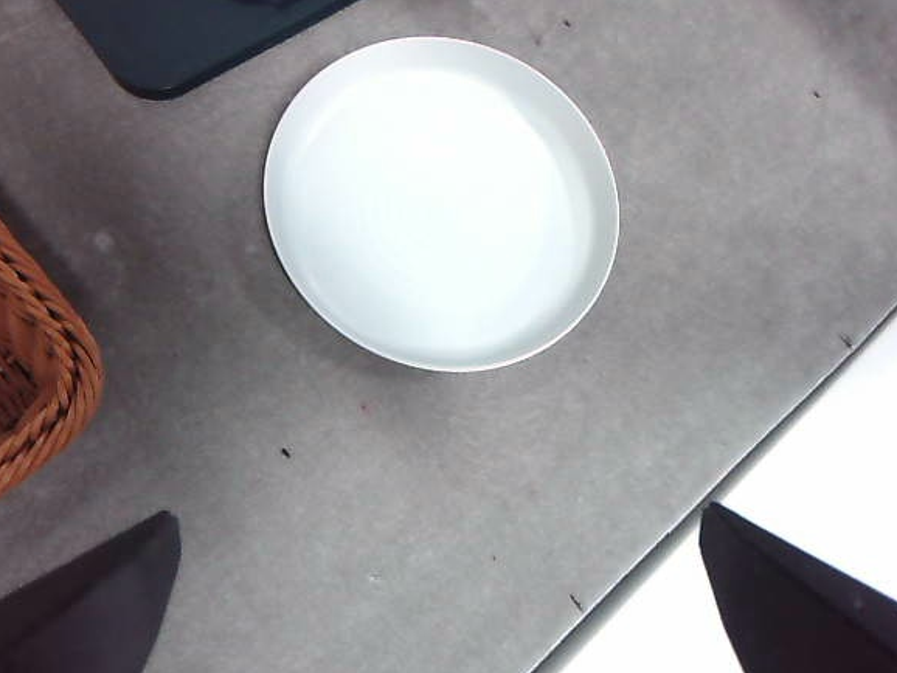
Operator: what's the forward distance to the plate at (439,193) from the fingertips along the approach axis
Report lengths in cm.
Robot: 28.5cm more.
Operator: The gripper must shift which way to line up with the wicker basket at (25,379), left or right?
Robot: Looks like left.
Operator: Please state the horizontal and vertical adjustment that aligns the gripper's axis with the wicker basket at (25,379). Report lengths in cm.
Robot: It's 18.7cm left and 4.9cm down in the gripper's frame.
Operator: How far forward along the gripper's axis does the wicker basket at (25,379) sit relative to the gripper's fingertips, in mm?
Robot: 188mm or so.
